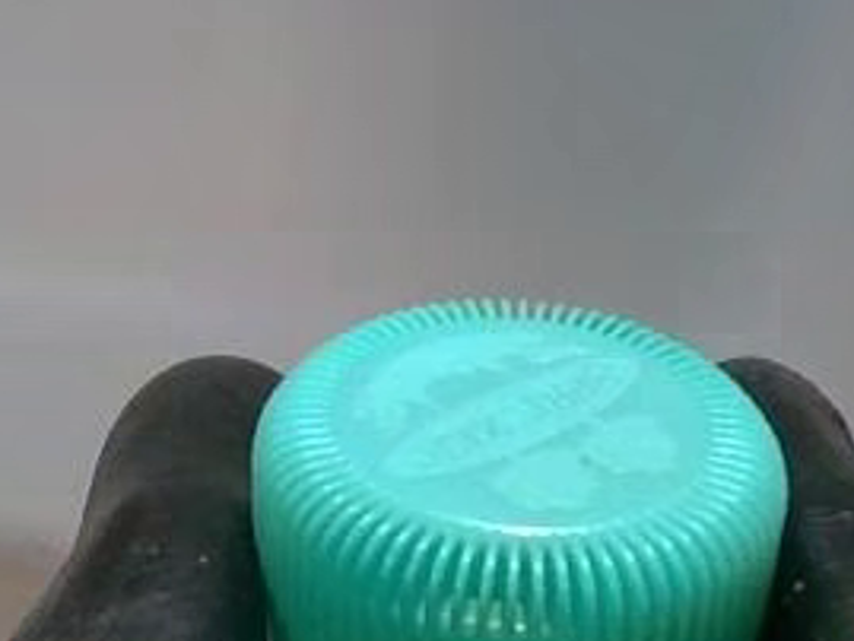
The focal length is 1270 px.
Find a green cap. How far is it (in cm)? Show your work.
Position in the image: (519, 502)
Edge pixels: (265, 561), (773, 561)
Size in the image = 773 - 265 = 508 px
True size ≈ 2.8 cm
Depth = focal length × true size / size in the image = 1270 × 2.8 / 508 = 7.0 cm
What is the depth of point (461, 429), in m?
0.075
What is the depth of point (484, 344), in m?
0.084
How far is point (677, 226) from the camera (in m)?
0.231
